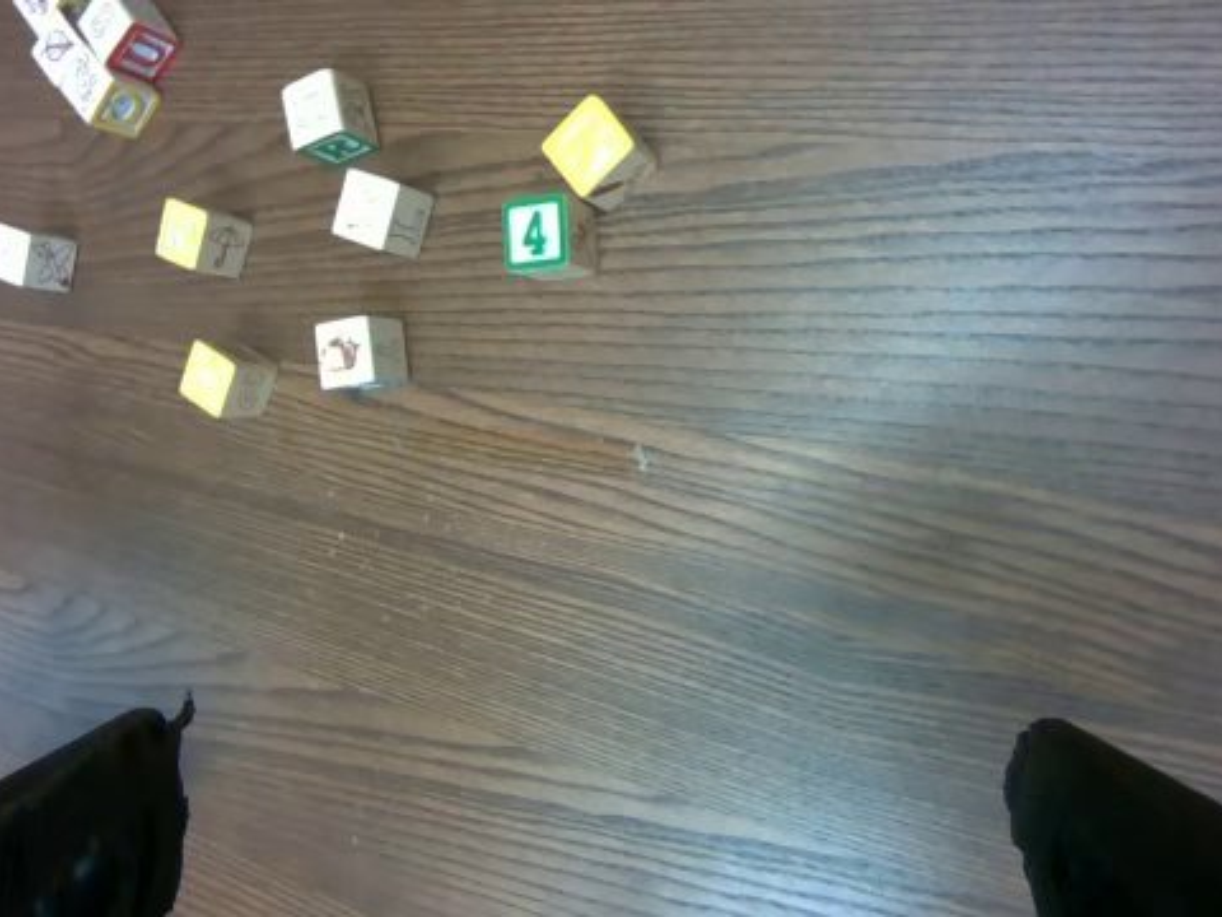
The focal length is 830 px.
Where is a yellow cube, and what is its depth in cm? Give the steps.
Position in the image: (230, 378)
Edge pixels: (222, 415), (234, 350)
Apparent size = sqrt((234 - 222)**2 + (415 - 350)**2) = 66 px
Physical size ~ 3.3 cm
Distance from the camera = focal length * physical size / apparent size = 830 * 3.3 / 66 = 41.5 cm
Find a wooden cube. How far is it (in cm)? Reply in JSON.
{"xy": [202, 245], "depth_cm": 41.2}
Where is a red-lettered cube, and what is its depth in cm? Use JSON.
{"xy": [133, 49], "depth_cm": 42.9}
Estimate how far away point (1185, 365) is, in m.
0.28
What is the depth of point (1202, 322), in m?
0.28
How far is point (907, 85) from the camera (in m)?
0.31
